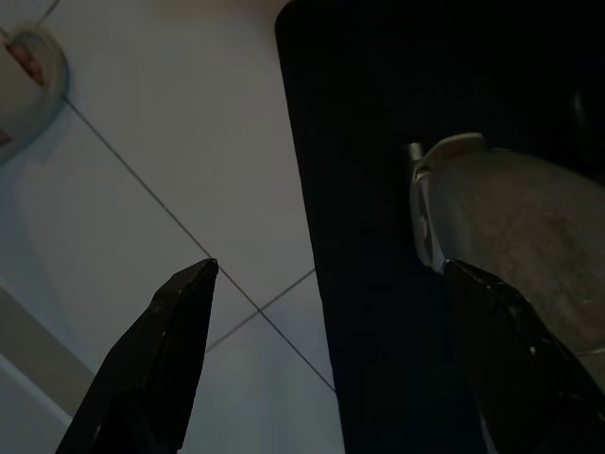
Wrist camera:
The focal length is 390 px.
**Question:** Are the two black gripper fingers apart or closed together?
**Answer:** Apart

**Question:** Estimate how far from the lens the point at (130, 355) is. (in inches) Tell me briefly.
**Answer:** 2.8 inches from the camera.

**Question:** From the camera, how far is the point at (134, 329), in inches? Tell me briefly.
**Answer:** 3.1 inches, roughly.

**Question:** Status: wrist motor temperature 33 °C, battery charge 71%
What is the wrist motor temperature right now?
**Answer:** The wrist motor temperature is 33 °C.

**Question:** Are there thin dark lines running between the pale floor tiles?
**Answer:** Yes, thin dark lines separate the pale tiles.

**Question:** What's the depth to the point at (174, 321), in inches? Tell me briefly.
**Answer:** Roughly 3.1 inches.

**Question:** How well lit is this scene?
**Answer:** It is dimly lit, with the darker areas hard to make out.

**Question:** which of the spot seen at (28, 77) and the point at (194, 291) does the camera see from farther away
Tell me briefly.
**Answer:** The spot seen at (28, 77), I'd say.

